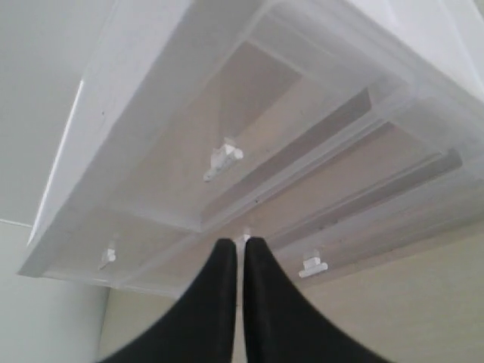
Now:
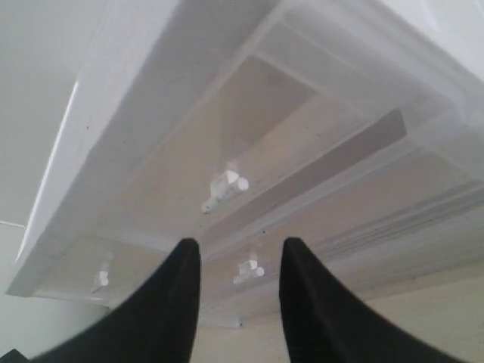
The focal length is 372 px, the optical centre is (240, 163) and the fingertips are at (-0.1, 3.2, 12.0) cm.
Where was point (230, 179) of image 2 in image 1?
[227, 151]
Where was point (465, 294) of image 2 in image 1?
[435, 261]
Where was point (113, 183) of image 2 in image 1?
[130, 154]
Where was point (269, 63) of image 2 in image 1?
[260, 49]
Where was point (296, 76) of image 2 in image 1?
[281, 59]
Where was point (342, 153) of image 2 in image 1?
[322, 128]
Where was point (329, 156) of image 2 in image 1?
[311, 131]
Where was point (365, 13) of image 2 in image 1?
[334, 8]
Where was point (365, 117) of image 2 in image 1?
[340, 96]
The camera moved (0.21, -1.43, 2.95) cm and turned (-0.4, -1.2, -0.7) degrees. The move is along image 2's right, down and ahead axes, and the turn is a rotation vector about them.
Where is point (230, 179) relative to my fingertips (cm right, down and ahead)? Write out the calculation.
Same point in image 1: (227, 151)
Lens distortion: small
With the camera's turn undone = (227, 151) rotated by (0.4, 1.2, 0.7) degrees = (235, 148)
Parallax in y = 148 − 179 = -31 px
Pixels from centre = 148 − 163 = -15 px
Depth = (focal length × move down − pixels from centre × move ahead) / parallax = (372 × (-1.43) − (-15) × 2.95) / (-31) = (-531.96 − (-44.25)) / (-31) = -487.71 / (-31) = 15.7 cm
Right of the camera = (x − centre x) × depth / focal length = (230 − 240) × 15.7 / 372 = -0.4 cm
Down from the camera = (y − centre y) × depth / focal length = (179 − 163) × 15.7 / 372 = 0.7 cm
Offset = (right, down, depth) − fingertips = (-0.4, 0.7, 15.7) − (-0.1, 3.2, 12.0) = (-0.3, -2.5, 3.7) cm
Between the fingers? no
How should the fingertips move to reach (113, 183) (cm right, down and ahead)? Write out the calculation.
Same point in image 1: (130, 154)
Lens distortion: small
With the camera's turn undone = (130, 154) rotated by (0.4, 1.2, 0.7) degrees = (139, 150)
Parallax in y = 150 − 183 = -33 px
Pixels from centre = 150 − 163 = -13 px
Depth = (focal length × move down − pixels from centre × move ahead) / parallax = (372 × (-1.43) − (-13) × 2.95) / (-33) = (-531.96 − (-38.35)) / (-33) = -493.61 / (-33) = 15.0 cm
Right of the camera = (x − centre x) × depth / focal length = (113 − 240) × 15.0 / 372 = -5.1 cm
Down from the camera = (y − centre y) × depth / focal length = (183 − 163) × 15.0 / 372 = 0.8 cm
Offset = (right, down, depth) − fingertips = (-5.1, 0.8, 15.0) − (-0.1, 3.2, 12.0) = (-5.0, -2.4, 3.0) cm
Between the fingers? no
